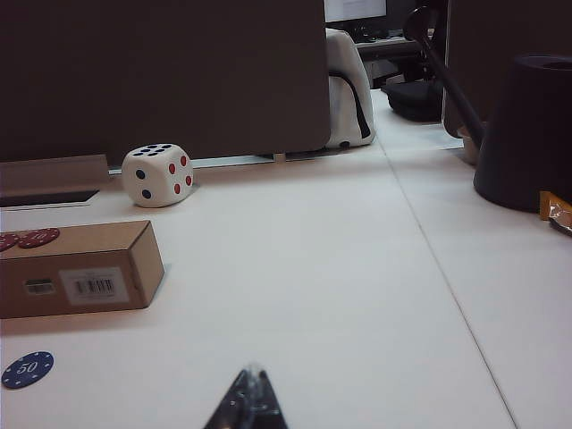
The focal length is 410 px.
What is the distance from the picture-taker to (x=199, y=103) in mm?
733

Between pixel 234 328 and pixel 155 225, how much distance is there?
272 millimetres

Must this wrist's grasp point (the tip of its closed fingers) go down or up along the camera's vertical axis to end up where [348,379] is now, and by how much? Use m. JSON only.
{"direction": "down", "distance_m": 0.085}

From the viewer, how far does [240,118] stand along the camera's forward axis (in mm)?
742

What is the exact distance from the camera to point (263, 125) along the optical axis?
0.746 m

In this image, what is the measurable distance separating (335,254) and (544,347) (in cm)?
21.4

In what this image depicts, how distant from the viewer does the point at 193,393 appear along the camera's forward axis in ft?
0.991

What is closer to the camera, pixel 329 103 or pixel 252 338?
pixel 252 338

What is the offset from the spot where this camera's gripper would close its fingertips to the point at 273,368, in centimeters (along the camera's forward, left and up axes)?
(22.1, 0.4, -8.3)

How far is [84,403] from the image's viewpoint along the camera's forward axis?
0.995 ft

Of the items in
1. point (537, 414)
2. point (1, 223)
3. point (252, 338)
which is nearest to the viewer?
point (537, 414)

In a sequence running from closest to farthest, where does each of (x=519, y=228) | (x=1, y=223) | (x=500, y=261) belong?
(x=500, y=261) → (x=519, y=228) → (x=1, y=223)

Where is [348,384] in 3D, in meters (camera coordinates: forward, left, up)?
(0.295, -0.041, -0.124)

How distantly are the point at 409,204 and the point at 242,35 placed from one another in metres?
0.392

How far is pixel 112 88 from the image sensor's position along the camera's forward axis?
0.729 metres

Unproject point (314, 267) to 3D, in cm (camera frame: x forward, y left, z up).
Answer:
(43.9, -2.5, -5.9)

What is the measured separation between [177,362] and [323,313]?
0.132 meters

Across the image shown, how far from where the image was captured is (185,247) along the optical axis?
0.511 m

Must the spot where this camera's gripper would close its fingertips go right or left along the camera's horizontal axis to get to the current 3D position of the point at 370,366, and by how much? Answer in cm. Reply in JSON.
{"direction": "right", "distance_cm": 6.9}

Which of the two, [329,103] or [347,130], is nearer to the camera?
[329,103]

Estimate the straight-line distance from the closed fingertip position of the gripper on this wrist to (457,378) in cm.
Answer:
24.8

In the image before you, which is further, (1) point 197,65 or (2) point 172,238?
(1) point 197,65

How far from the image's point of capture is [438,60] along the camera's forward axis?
0.662 m

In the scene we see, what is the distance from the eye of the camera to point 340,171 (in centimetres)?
70.4

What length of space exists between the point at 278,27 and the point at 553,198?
1.568 feet

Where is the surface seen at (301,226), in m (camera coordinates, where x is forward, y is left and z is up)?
(0.531, -0.014, -0.017)

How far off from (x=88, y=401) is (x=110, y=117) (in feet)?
1.900
